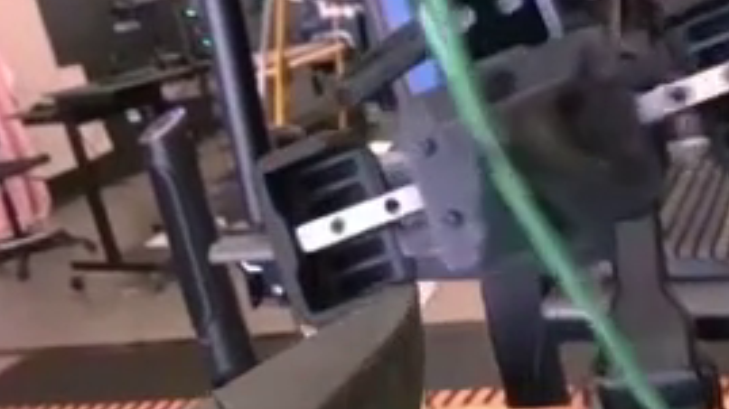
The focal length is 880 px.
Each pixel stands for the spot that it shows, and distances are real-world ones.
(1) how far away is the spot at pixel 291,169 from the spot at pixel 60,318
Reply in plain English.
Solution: The real-world distance between the spot at pixel 60,318 and the spot at pixel 291,169 is approximately 411 cm.
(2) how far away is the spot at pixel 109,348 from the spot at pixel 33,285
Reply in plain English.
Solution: The real-world distance between the spot at pixel 33,285 and the spot at pixel 109,348 is approximately 121 cm.
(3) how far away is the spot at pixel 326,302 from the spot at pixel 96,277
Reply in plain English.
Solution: The real-world distance between the spot at pixel 96,277 and the spot at pixel 326,302 is approximately 451 cm.
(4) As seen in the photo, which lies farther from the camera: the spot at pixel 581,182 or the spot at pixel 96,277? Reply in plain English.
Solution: Out of the spot at pixel 581,182 and the spot at pixel 96,277, the one further from the camera is the spot at pixel 96,277.
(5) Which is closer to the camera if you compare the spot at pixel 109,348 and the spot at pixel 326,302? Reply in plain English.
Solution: Between the spot at pixel 326,302 and the spot at pixel 109,348, the nearer to the camera turns out to be the spot at pixel 326,302.
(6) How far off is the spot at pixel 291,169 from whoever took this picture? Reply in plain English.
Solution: The photo places the spot at pixel 291,169 at a depth of 31 cm.
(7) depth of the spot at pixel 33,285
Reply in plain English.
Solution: Seen from the camera, the spot at pixel 33,285 lies at a depth of 478 cm.
